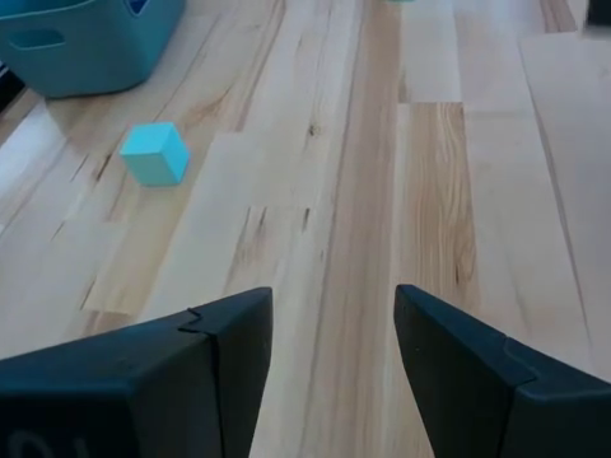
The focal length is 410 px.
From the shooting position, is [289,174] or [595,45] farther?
[595,45]

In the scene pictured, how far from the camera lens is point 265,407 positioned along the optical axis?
185 millimetres

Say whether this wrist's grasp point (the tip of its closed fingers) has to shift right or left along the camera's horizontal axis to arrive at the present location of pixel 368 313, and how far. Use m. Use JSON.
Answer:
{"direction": "right", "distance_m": 0.024}

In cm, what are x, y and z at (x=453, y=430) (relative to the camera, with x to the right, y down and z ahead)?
(2.7, 3.6, 7.4)

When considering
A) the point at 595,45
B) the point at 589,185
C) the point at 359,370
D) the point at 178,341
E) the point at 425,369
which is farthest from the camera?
the point at 595,45

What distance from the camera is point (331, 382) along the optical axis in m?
0.188

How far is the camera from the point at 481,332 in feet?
0.250

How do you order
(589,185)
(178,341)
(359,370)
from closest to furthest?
(178,341) → (359,370) → (589,185)

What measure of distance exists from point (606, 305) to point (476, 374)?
168mm

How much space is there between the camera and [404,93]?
0.303 metres

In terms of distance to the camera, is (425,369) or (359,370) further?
(359,370)

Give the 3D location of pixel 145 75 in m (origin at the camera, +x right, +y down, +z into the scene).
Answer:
(-0.141, -0.135, 0.360)

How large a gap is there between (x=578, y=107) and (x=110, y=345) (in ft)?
1.014

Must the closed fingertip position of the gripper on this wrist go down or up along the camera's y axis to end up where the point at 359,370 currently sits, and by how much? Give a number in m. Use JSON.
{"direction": "down", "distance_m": 0.045}

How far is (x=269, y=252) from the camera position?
0.773 feet

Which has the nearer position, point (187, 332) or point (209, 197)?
point (187, 332)

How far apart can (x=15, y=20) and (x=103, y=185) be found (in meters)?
0.140

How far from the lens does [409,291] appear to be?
0.325ft

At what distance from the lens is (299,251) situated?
23.4 centimetres

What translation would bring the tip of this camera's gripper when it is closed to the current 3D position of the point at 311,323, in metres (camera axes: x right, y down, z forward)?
(-0.004, 0.027, 0.097)

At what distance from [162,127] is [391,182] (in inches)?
6.02

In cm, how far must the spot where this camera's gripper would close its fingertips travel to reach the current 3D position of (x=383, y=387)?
9.4

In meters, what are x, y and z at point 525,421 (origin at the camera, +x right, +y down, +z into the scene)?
(0.029, 0.025, 0.054)

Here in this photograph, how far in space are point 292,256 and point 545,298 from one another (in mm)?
128

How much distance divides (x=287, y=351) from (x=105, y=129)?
0.247 m

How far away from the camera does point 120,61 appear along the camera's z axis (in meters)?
0.335

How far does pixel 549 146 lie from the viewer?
253 mm
